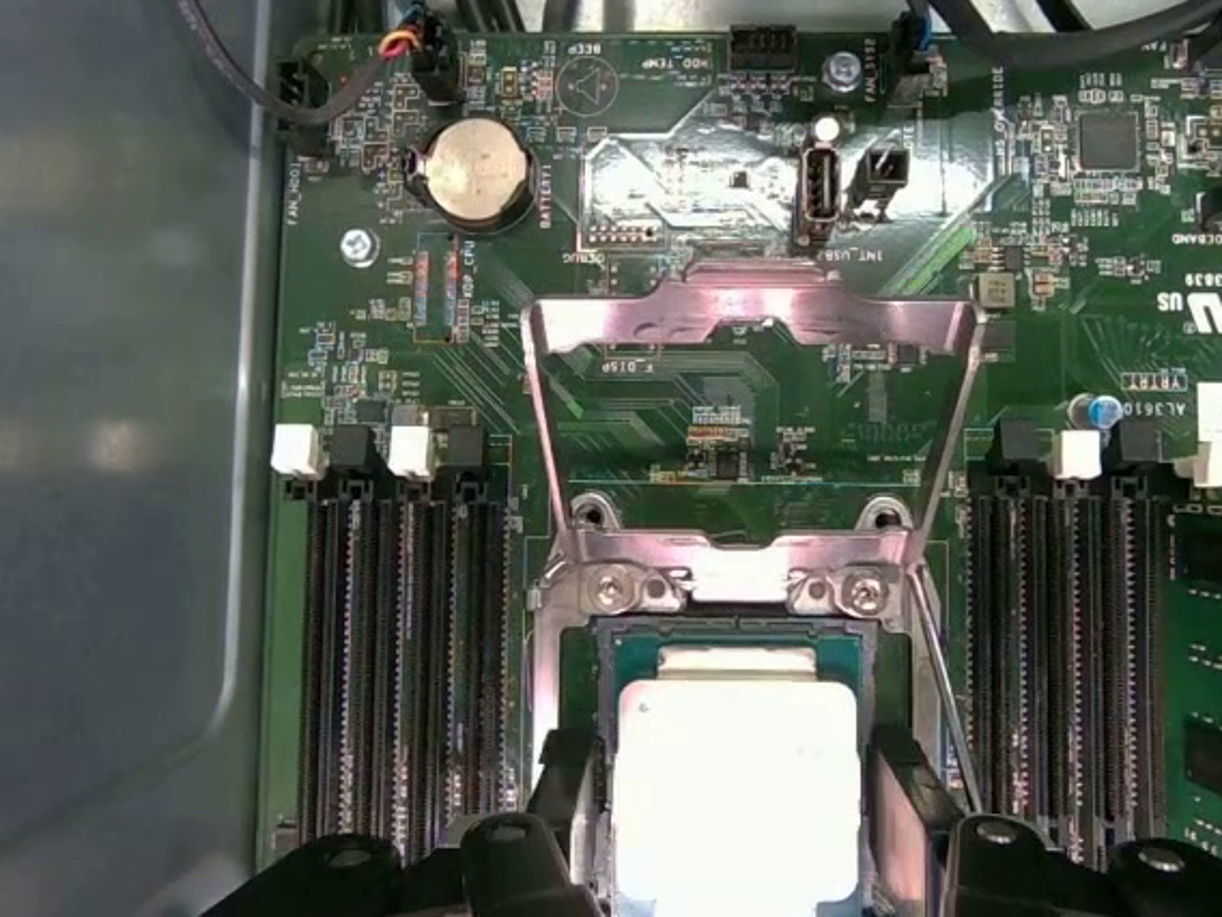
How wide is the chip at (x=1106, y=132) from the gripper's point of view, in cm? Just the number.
1.1
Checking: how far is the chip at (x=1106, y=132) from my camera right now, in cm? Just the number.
16.5
